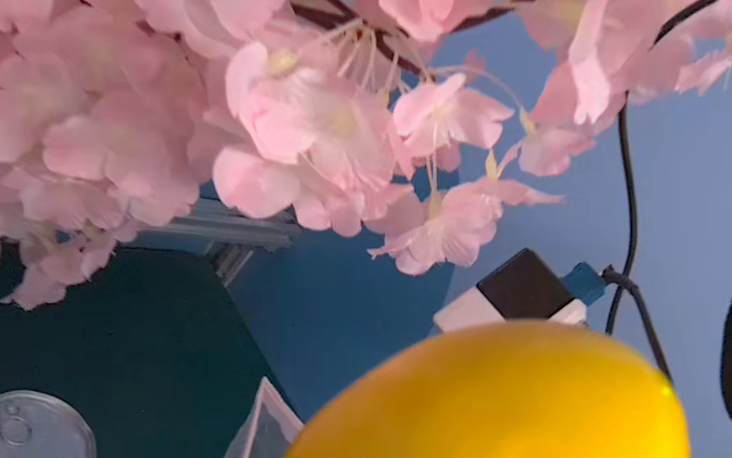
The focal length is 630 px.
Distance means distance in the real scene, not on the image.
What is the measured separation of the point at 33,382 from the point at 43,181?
0.332 m

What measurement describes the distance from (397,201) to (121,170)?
102 millimetres

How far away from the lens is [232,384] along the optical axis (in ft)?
2.109

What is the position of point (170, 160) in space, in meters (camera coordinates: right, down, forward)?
(-0.070, -0.020, 0.247)

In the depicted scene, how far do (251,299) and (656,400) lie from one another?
70.0 cm

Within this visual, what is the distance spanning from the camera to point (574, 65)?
167 mm

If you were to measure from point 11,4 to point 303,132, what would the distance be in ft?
0.329

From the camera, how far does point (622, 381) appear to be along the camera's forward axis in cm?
7.1

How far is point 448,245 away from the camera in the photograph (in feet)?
0.702

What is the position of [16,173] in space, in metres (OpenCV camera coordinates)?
(-0.118, -0.015, 0.236)

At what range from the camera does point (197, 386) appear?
23.97 inches

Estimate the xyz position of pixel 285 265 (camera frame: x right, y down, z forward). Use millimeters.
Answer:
(-88, 45, 728)

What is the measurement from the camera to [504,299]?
219mm

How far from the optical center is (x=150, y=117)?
23.7 centimetres

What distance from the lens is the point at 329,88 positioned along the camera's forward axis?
17.3 cm

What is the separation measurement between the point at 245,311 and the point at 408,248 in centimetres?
55.9

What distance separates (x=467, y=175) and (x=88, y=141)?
0.425ft

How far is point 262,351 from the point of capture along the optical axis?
0.731 metres
